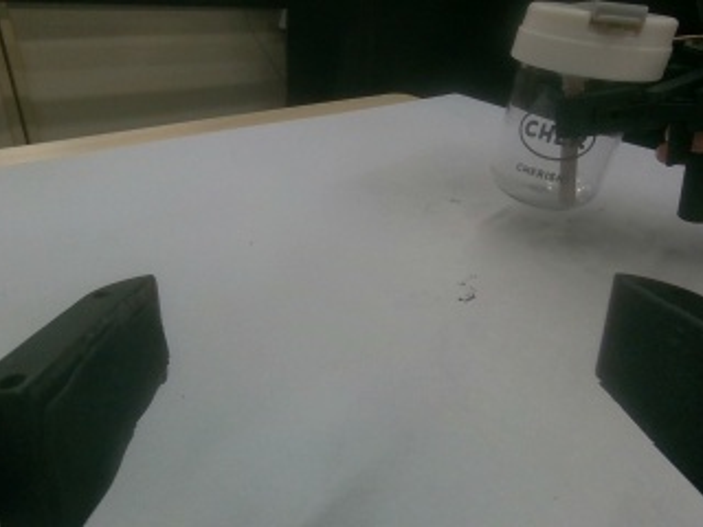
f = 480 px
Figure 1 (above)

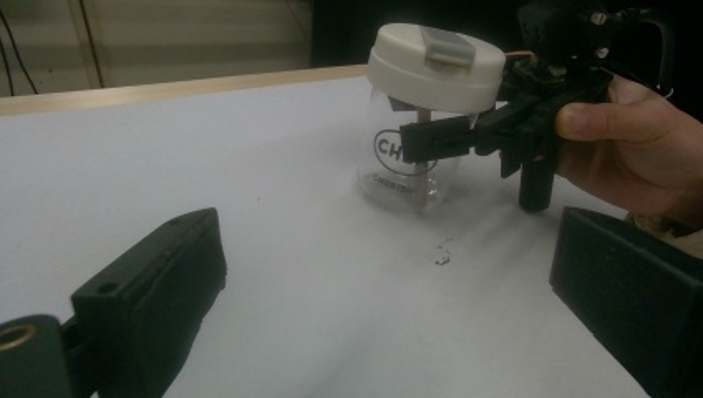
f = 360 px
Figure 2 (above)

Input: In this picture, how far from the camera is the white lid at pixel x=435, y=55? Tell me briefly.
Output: Roughly 18.4 centimeters from the viewpoint.
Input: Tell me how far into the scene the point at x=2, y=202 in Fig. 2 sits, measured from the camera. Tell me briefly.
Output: Roughly 21.2 centimeters.
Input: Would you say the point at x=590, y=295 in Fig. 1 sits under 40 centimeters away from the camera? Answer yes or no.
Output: yes
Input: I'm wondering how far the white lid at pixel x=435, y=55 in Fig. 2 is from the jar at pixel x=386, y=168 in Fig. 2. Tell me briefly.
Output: roughly 7.9 centimeters
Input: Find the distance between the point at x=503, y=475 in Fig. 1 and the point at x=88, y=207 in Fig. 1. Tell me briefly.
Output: approx 28.7 centimeters
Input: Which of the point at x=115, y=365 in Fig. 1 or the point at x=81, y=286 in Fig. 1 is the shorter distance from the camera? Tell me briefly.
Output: The point at x=115, y=365 in Fig. 1 is nearer the lens.
